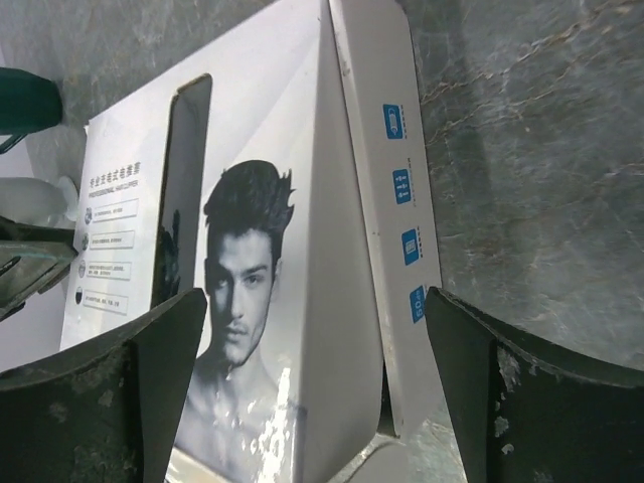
### gripper has to go right for the box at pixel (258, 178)? True or false?
false

### How much more must the gripper move forward for its fingers to be level with the box (cm)?
4.7

